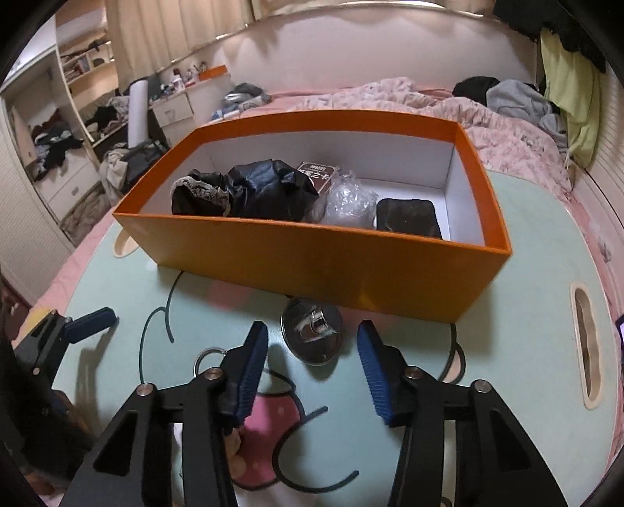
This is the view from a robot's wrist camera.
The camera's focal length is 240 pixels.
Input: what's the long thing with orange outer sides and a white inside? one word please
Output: box
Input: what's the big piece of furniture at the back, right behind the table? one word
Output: bed
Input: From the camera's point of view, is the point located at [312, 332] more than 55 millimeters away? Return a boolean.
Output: true
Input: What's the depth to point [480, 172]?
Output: 100 millimeters
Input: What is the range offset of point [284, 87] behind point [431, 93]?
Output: 342 millimeters
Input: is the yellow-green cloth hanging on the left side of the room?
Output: no, the yellow-green cloth is hanging on the right side.
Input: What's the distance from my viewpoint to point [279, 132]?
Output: 186 millimeters
